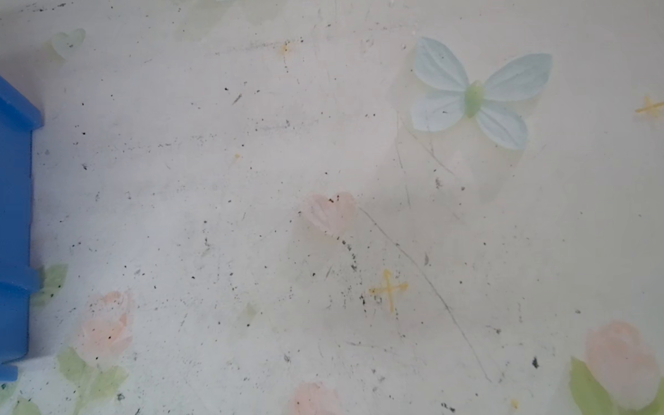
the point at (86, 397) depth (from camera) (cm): 23.7
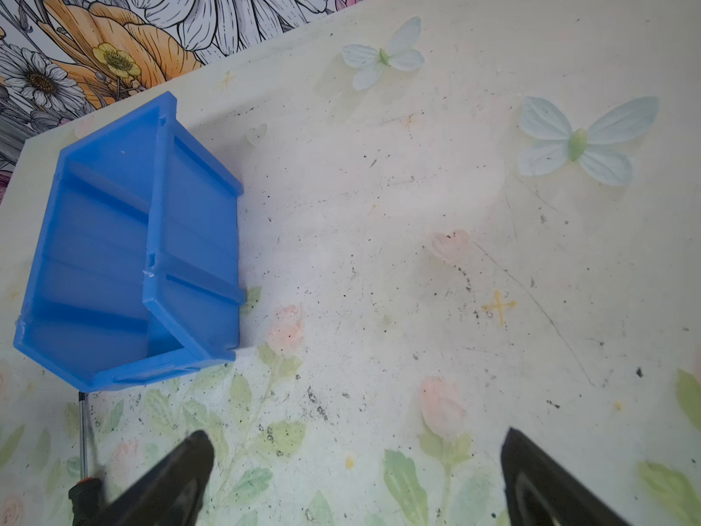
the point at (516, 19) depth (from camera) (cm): 33.2
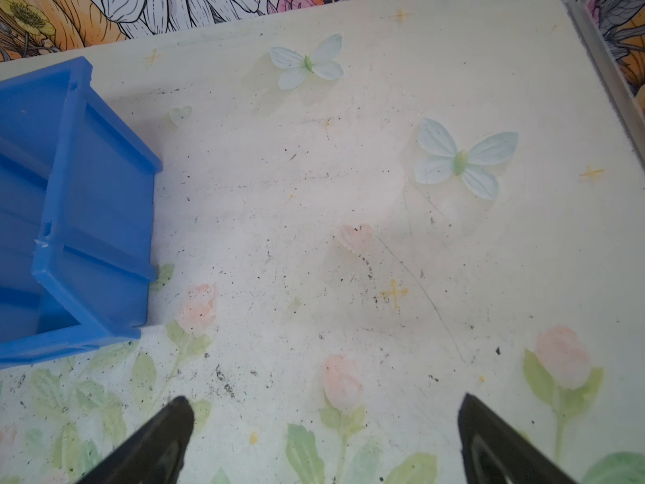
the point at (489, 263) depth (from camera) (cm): 25.7
